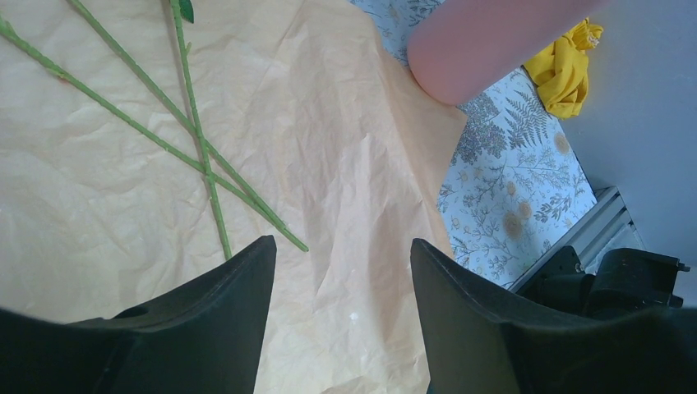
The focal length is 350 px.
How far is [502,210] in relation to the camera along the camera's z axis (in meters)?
0.496

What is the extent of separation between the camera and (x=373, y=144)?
0.364 metres

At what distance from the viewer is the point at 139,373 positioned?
0.055 meters

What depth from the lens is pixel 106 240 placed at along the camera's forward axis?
26.8cm

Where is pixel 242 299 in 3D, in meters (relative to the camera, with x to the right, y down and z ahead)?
(-0.031, 0.029, 0.102)

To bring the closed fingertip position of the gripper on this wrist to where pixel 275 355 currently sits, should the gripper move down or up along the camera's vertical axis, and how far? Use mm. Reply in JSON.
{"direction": "down", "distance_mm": 118}

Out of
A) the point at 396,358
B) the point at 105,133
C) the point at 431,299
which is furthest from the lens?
the point at 396,358

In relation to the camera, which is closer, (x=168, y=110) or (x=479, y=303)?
(x=479, y=303)

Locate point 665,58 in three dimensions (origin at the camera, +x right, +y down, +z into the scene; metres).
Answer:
(0.484, -0.219, 0.537)

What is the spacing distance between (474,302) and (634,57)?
69.5 centimetres

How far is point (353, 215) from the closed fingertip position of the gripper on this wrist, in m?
0.209

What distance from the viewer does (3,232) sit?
0.246m

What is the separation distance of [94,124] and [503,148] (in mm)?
500

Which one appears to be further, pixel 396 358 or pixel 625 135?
pixel 625 135

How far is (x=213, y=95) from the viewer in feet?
1.106

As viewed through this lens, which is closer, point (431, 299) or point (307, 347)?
point (431, 299)

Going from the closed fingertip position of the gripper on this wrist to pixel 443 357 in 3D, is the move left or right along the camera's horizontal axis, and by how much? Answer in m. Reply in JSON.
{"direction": "right", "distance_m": 0.029}

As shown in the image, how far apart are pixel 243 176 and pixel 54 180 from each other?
0.463ft

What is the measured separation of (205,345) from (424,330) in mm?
76

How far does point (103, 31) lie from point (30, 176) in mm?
138

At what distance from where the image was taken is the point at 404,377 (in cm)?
34.2

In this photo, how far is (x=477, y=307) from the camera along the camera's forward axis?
7.8 centimetres

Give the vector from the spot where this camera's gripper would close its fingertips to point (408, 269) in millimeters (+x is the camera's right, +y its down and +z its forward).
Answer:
(58, 47, 189)

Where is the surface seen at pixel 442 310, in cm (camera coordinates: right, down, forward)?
(2.7, 3.2, 10.2)

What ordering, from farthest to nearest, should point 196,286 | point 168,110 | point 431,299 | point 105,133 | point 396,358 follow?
point 396,358 → point 168,110 → point 105,133 → point 431,299 → point 196,286

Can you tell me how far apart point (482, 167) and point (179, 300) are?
0.475m

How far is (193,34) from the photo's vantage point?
342mm
